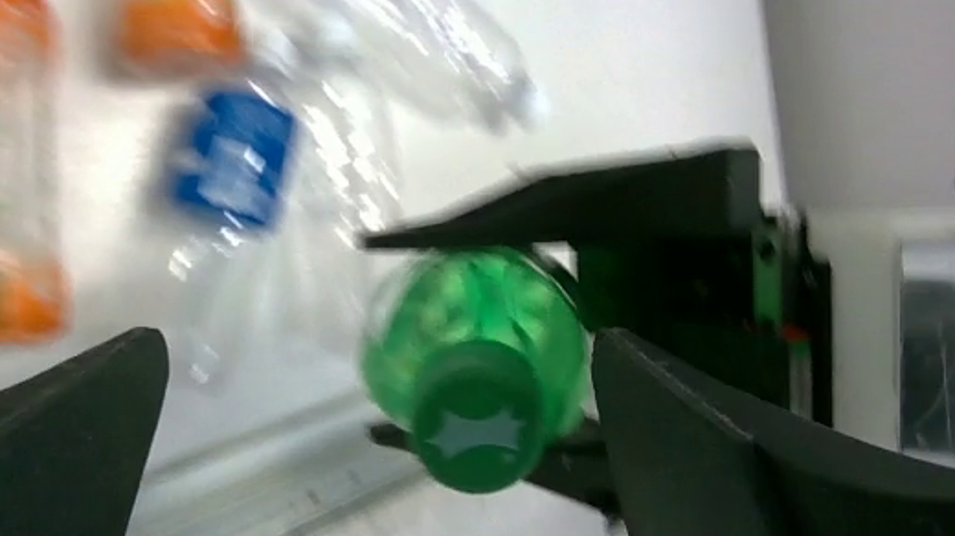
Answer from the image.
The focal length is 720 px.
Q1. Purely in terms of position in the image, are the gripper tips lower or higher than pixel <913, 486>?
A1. Higher.

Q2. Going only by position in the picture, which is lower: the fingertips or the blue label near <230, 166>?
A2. The fingertips.

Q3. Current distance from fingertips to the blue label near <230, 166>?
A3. 0.259 m.

